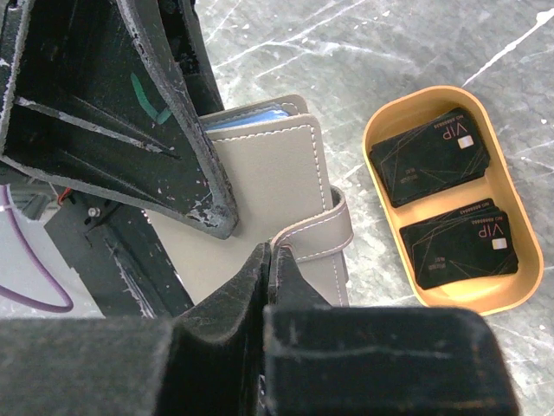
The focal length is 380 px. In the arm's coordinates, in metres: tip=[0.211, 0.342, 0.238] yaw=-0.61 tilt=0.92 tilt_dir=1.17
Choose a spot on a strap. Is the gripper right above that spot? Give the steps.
Strap: pixel (316, 237)
Spot straight below the gripper: (346, 231)
Error right in the picture ≈ 0.017 m (measured parallel to the ground, though from here the point appears left of the landing spot)
Error up in the picture ≈ 0.006 m
Picture right, in the arm's axes = (cos(yaw), sin(yaw)) = (cos(-0.61), sin(-0.61)) = (0.820, -0.573)
Picture up, in the arm's axes = (-sin(yaw), cos(yaw)) = (0.573, 0.820)
Move = error right × picture right + error up × picture up = 0.017 × (0.820, -0.573) + 0.006 × (0.573, 0.820) = (0.017, -0.005) m
Goal = tip + move = (0.211, 0.342) + (0.017, -0.005) = (0.228, 0.337) m
Distance to move = √(0.017² + (-0.005)²) = 0.018 m
Lined up (within 0.02 m)? 0.018 < 0.02, so yes
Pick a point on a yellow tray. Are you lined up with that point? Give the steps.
Yellow tray: pixel (489, 295)
Spot straight below the gripper: (346, 231)
Error right in the picture ≈ 0.126 m
Error up in the picture ≈ -0.055 m
Picture right, in the arm's axes = (cos(yaw), sin(yaw)) = (cos(-0.61), sin(-0.61)) = (0.820, -0.573)
Picture up, in the arm's axes = (-sin(yaw), cos(yaw)) = (0.573, 0.820)
Move = error right × picture right + error up × picture up = 0.126 × (0.820, -0.573) + (-0.055) × (0.573, 0.820) = (0.072, -0.117) m
Goal = tip + move = (0.211, 0.342) + (0.072, -0.117) = (0.283, 0.225) m
Distance to move = √(0.072² + (-0.117)²) = 0.137 m
Lined up (within 0.02 m)? 0.137 ≥ 0.02, so no
